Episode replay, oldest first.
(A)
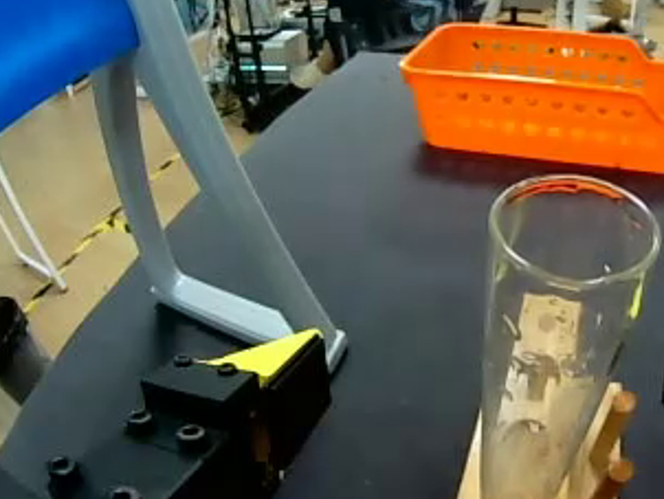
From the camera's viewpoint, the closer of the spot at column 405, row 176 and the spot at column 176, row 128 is the spot at column 176, row 128.
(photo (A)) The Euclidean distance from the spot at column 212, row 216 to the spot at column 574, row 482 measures 36.5 centimetres.
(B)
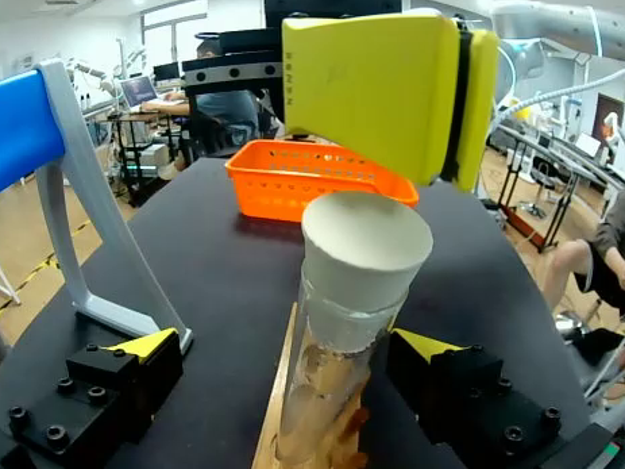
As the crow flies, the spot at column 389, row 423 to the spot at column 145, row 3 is 637.8 centimetres.
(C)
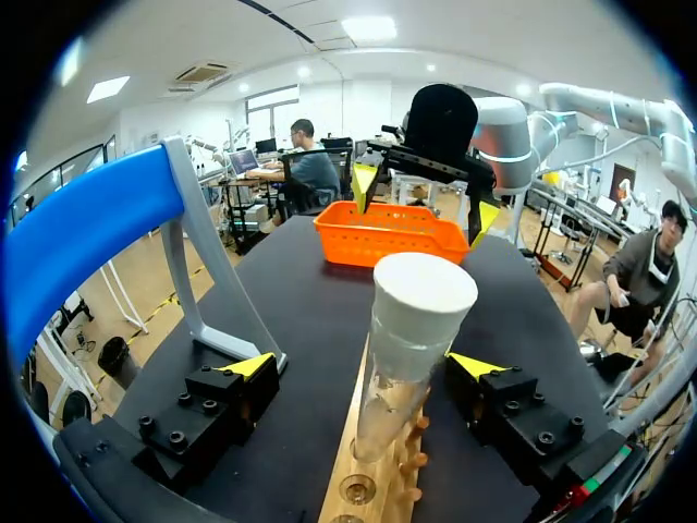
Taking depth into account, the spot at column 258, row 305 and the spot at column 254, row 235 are 224.6 centimetres apart.
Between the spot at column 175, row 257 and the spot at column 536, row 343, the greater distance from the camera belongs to the spot at column 536, row 343.
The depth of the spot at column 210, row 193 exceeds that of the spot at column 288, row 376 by 341.8 centimetres.
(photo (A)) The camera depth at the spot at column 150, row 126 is 262.3 centimetres.
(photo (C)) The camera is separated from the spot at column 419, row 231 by 52.1 centimetres.
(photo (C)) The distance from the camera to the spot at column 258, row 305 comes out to 35.5 centimetres.
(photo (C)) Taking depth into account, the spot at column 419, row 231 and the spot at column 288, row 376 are 41.6 centimetres apart.
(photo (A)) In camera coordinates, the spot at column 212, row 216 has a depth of 43.6 centimetres.
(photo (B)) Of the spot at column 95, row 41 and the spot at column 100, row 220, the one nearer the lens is the spot at column 100, row 220.
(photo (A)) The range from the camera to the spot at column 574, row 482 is 18.3 centimetres.
